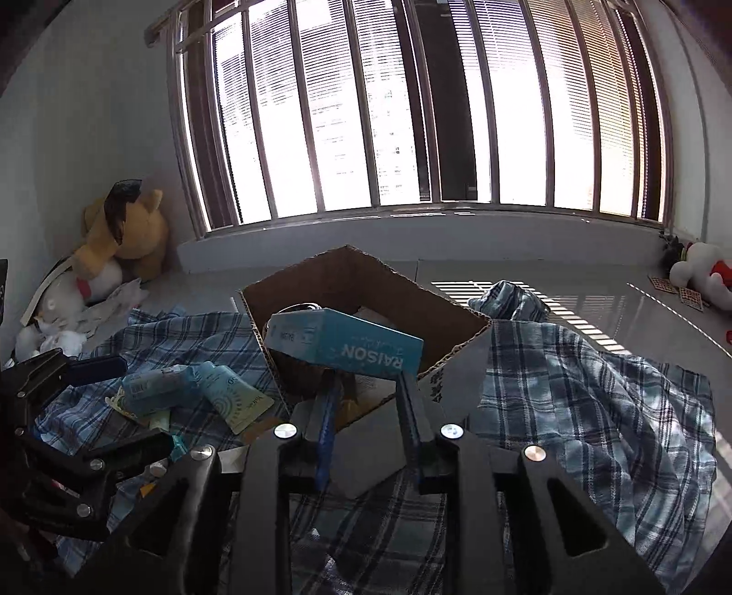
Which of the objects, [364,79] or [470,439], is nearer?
[470,439]

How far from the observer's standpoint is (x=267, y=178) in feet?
1.808

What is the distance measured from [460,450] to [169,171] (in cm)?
87.6

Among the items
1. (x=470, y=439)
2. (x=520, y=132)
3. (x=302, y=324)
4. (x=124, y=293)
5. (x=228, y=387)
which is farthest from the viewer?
(x=124, y=293)

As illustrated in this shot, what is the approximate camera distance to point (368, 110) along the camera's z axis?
442 millimetres

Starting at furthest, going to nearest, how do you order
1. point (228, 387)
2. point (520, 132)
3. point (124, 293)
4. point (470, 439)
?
1. point (124, 293)
2. point (520, 132)
3. point (228, 387)
4. point (470, 439)

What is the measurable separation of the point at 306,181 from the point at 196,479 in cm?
58.7

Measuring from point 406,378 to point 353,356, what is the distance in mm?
23

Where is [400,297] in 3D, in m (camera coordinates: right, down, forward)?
(0.032, -0.007, 0.253)

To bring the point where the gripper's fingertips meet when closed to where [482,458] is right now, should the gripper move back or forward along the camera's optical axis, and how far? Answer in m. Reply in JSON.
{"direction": "back", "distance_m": 0.066}

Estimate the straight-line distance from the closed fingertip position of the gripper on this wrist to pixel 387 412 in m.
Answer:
0.021

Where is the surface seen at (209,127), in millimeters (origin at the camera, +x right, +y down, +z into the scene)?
(-386, -443, 518)

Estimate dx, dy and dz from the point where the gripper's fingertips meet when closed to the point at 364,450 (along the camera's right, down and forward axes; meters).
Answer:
(-0.001, 0.042, 0.010)

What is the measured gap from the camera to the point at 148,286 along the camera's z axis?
67.6 centimetres

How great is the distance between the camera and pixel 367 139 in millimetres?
468

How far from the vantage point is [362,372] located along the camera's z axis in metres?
0.113

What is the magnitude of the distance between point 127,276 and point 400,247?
0.840 meters

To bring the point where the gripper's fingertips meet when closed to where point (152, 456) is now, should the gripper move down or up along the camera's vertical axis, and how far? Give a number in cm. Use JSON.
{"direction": "down", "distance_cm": 3.8}

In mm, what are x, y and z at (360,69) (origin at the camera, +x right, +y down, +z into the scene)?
(-8, -447, 392)

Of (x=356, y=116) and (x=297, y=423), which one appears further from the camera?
(x=356, y=116)

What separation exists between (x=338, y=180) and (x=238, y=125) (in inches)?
11.39

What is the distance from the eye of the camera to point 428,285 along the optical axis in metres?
0.430

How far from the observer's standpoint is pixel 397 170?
0.500 metres

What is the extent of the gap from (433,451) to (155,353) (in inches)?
17.40

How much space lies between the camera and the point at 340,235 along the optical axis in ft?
1.764

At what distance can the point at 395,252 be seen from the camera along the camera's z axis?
1.733 feet

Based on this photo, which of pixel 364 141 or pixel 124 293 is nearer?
pixel 364 141
